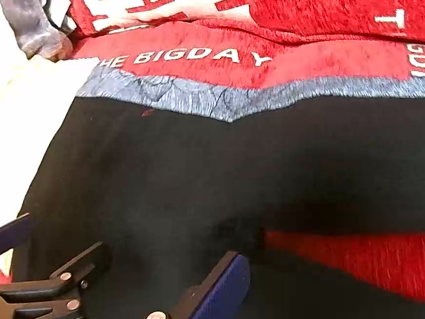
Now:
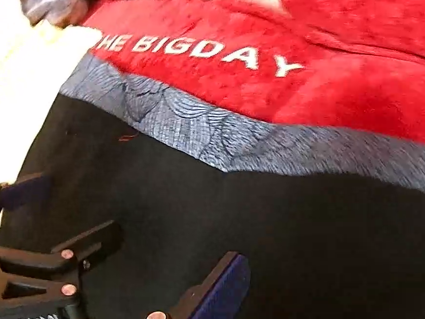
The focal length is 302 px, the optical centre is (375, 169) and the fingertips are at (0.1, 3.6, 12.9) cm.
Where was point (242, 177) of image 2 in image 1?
[244, 121]
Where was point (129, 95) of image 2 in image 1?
[144, 86]
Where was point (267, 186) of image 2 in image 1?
[265, 122]
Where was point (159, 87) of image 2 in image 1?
[168, 79]
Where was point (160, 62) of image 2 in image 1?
[162, 66]
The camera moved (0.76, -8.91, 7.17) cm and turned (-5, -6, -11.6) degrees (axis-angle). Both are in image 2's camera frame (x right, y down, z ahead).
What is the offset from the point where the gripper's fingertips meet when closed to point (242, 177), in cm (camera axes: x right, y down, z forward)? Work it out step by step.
Same point in image 1: (244, 121)
Lens distortion: too large to triangulate
Depth by eye ~ 17.1 cm
Right of the camera ~ -8.1 cm
Down from the camera ~ 0.5 cm
Offset = (right, down, depth) - fingertips = (-8.1, 0.5, 17.1) - (0.1, 3.6, 12.9) = (-8.2, -3.1, 4.2) cm
Between the fingers? no
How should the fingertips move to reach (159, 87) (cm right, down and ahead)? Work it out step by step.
Same point in image 1: (168, 79)
Lens distortion: large, but it has little effect on this depth
Corrected for the turn = (168, 79) rotated by (5, 6, 11.6) degrees = (229, 20)
Parallax in x = 229 - 159 = 70 px
Pixels from centre = 229 - 375 = -146 px
Depth = (focal length * move right - pixels from centre * move ahead) / parallax = (302 * 0.76 - (-146) * 7.17) / 70 = (229.52 - (-1046.82)) / 70 = 1276.34 / 70 = 18.2 cm
Right of the camera ~ -16.5 cm
Down from the camera ~ -6.3 cm
Offset = (right, down, depth) - fingertips = (-16.5, -6.3, 18.2) - (0.1, 3.6, 12.9) = (-16.6, -9.9, 5.3) cm
Between the fingers? no
